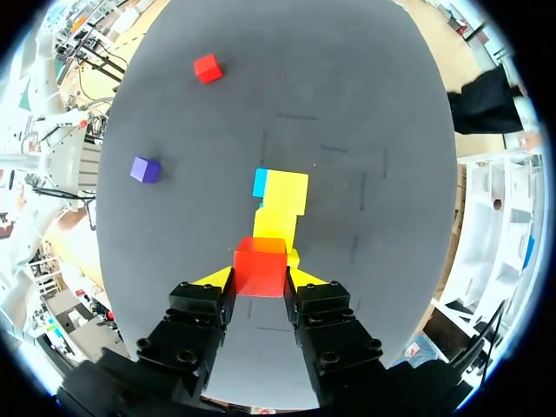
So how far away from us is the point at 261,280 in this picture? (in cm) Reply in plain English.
The distance between the lens and the point at 261,280 is 9.9 cm.
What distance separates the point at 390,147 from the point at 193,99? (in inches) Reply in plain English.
Going straight from the point at 390,147 to the point at 193,99 covers 11.3 in.
